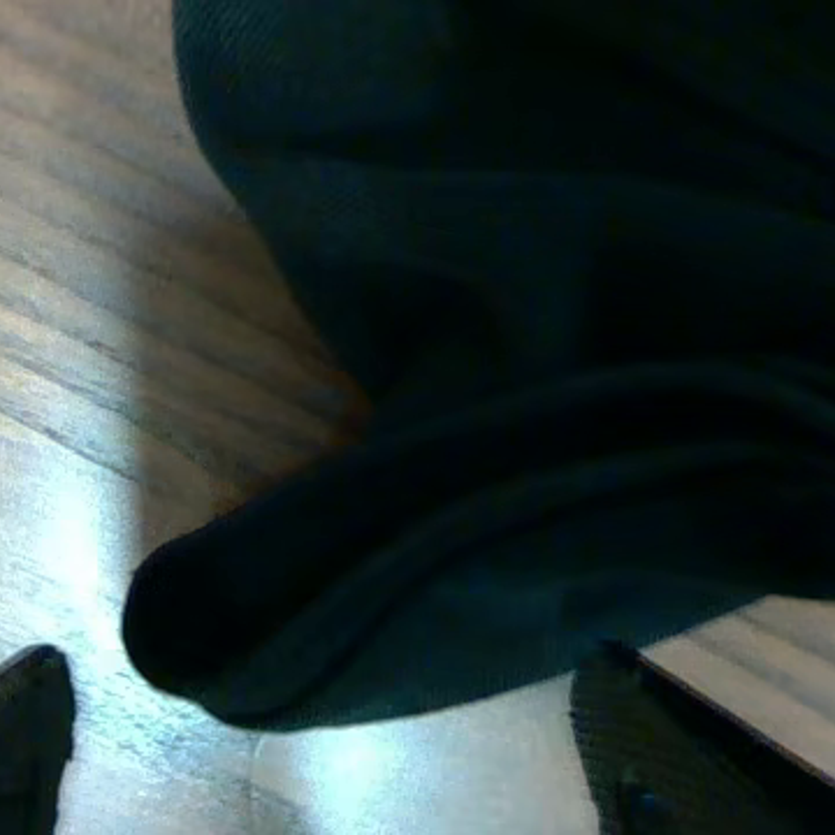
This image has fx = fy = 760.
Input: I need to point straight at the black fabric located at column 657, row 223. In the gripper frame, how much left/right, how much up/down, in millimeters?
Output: The gripper should go 44 millimeters right and 52 millimeters up.
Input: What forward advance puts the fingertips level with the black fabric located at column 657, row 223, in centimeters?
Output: The black fabric located at column 657, row 223 is 2.8 centimeters ahead.
